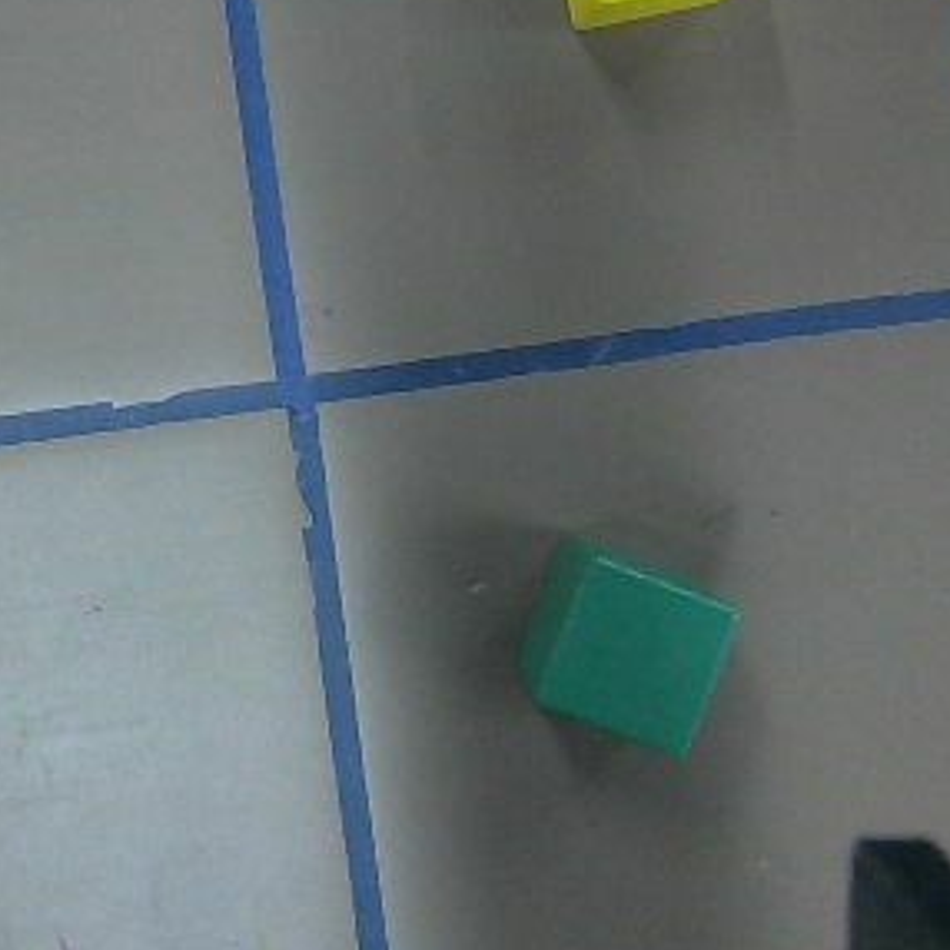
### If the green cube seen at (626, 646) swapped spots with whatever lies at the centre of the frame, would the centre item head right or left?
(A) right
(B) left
(A) right

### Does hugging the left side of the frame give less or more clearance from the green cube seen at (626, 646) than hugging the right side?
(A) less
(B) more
(B) more

